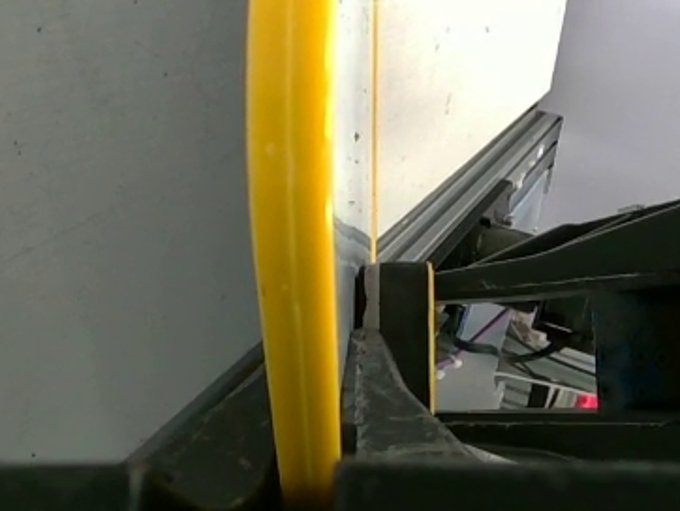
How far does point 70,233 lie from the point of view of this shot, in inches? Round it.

around 8 inches

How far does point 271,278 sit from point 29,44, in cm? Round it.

around 14 centimeters

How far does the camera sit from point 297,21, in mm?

around 58 millimeters

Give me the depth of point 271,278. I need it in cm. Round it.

around 6 centimeters

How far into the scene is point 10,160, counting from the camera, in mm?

around 180 millimeters

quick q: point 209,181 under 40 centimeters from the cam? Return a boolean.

true

